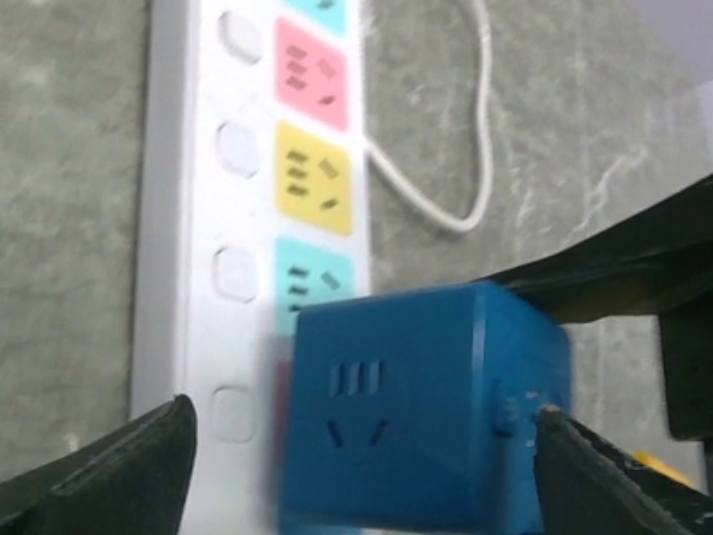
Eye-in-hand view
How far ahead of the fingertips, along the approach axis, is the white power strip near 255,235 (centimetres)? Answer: about 7.9 cm
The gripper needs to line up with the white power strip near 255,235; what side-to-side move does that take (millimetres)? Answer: left 37 mm
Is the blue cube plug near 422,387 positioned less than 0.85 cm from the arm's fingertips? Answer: no
